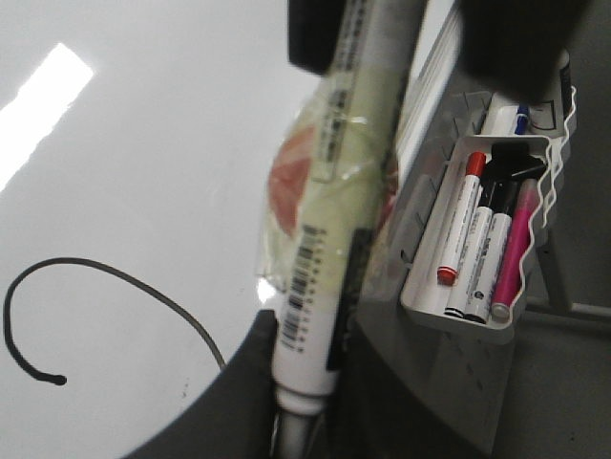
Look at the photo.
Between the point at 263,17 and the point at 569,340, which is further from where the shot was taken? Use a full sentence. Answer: As for the point at 569,340 and the point at 263,17, the farther away is the point at 569,340.
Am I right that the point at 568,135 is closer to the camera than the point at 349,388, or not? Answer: No.
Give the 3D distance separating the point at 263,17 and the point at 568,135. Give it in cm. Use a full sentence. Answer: The segment joining the point at 263,17 and the point at 568,135 has a length of 36.6 centimetres.
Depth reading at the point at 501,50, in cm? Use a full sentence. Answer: The camera is separated from the point at 501,50 by 8.7 centimetres.
